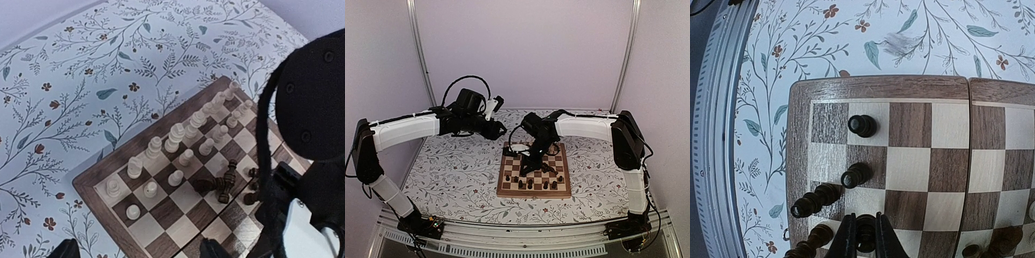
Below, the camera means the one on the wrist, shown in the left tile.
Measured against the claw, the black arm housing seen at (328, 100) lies right.
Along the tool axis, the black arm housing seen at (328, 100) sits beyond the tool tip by 0.6 in.
